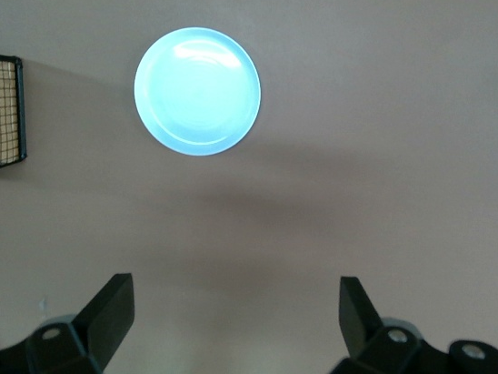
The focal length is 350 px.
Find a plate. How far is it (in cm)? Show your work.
Pixel: (197, 89)
Endpoints: (197, 27), (197, 155)
Size in the image = 155 − 27 = 128 px
Actual size ≈ 18.7 cm
Depth = focal length × actual size / size in the image = 350 × 18.7 / 128 = 51.1 cm
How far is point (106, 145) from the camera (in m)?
0.550
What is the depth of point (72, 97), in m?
0.535
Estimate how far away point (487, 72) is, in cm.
53.0
